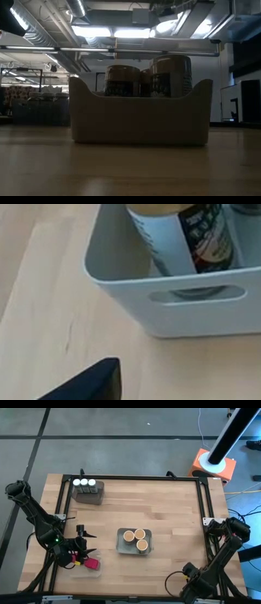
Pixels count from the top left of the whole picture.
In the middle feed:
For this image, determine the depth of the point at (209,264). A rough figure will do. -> 11 in.
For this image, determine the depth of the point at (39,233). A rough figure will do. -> 17 in.
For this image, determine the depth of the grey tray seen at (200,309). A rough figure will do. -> 10 in.
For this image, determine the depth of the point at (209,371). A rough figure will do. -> 11 in.
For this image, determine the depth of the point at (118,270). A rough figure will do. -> 12 in.
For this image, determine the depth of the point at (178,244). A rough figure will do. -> 11 in.
